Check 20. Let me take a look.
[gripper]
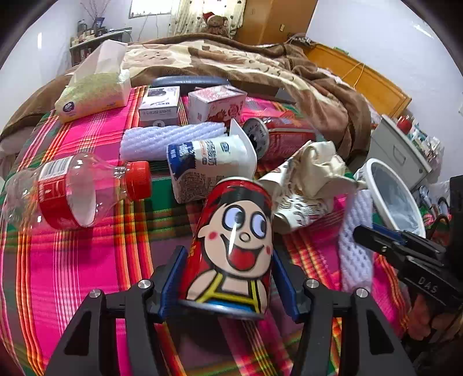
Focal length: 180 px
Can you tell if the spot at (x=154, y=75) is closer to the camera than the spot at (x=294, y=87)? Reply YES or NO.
YES
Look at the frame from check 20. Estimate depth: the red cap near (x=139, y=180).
approximately 4.5 inches
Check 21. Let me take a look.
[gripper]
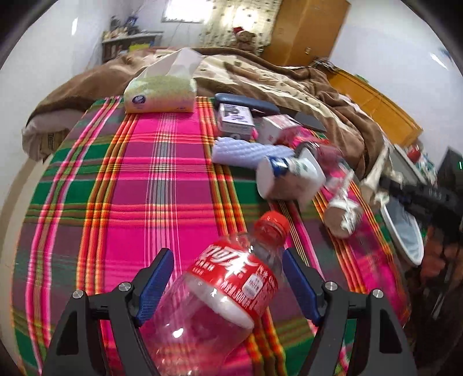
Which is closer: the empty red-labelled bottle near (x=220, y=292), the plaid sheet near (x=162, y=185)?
the empty red-labelled bottle
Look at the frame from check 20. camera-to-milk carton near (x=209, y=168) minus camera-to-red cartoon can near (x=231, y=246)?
approximately 1.4 inches
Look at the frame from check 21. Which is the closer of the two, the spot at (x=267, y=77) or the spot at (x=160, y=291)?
the spot at (x=160, y=291)
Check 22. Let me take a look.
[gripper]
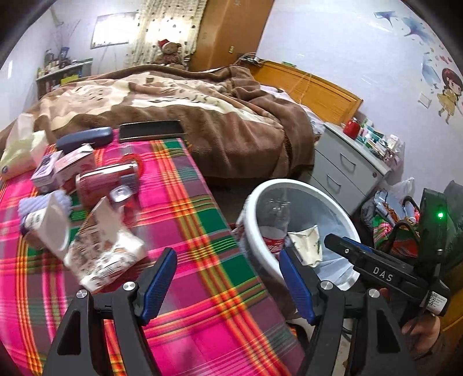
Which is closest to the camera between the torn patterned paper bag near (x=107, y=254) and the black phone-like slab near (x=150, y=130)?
the torn patterned paper bag
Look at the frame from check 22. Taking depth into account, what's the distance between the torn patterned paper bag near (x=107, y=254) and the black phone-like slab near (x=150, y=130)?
approximately 12.0 inches
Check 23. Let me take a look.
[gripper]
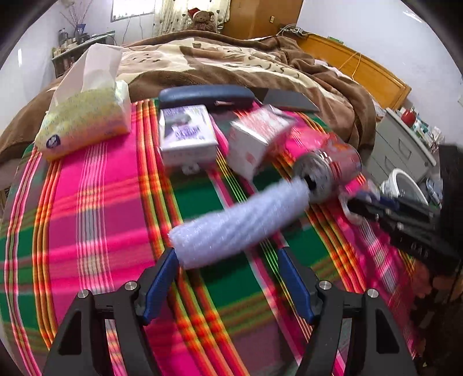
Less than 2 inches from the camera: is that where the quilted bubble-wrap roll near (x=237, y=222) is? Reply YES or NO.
NO
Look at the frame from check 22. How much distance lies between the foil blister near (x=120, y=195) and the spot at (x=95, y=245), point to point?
approximately 2.5 inches
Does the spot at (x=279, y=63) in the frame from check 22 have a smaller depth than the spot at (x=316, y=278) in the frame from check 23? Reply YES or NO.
NO
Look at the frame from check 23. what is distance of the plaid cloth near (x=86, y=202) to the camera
approximately 5.1 inches
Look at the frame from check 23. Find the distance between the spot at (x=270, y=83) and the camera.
approximately 18.1 inches
